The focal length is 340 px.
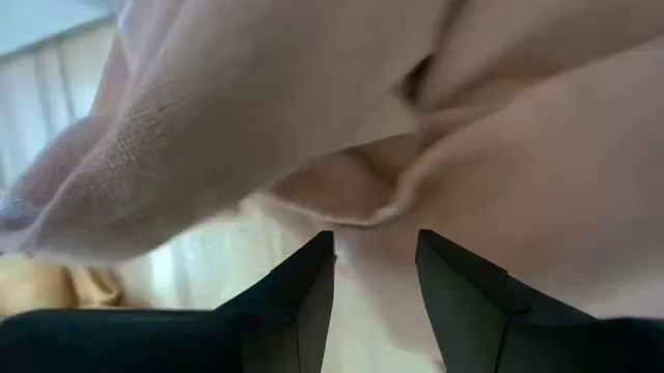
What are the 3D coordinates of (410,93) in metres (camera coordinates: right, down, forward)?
(0.031, -0.040, 0.140)

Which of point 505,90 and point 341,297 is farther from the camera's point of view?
point 341,297

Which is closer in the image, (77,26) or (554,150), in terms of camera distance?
(554,150)

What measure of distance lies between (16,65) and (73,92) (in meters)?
0.104

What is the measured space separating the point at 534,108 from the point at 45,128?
1.356ft

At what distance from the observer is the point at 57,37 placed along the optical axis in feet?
0.953

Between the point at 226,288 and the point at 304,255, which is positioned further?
the point at 226,288

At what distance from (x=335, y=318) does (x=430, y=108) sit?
132mm

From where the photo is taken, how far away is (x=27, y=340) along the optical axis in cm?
3.6

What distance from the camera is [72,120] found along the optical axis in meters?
0.302

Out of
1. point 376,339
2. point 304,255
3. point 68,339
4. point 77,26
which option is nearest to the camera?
point 68,339

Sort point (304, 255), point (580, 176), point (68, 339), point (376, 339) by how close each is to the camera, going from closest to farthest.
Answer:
point (68, 339)
point (304, 255)
point (580, 176)
point (376, 339)

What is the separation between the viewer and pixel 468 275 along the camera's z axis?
73mm

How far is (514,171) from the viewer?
12.5 centimetres

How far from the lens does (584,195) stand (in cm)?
11.6

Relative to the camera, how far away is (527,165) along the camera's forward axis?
0.405 feet

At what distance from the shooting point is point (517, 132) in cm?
12.4

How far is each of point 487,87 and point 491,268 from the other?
8.4 centimetres

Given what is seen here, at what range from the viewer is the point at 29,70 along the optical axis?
32.5 cm

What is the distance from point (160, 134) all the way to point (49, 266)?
282 mm

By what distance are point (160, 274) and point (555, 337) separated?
0.287 meters

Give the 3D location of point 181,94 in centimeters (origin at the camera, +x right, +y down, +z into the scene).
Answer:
(-4.3, -2.7, 9.4)

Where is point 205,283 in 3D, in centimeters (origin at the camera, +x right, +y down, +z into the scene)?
(-9.5, 6.9, 24.7)
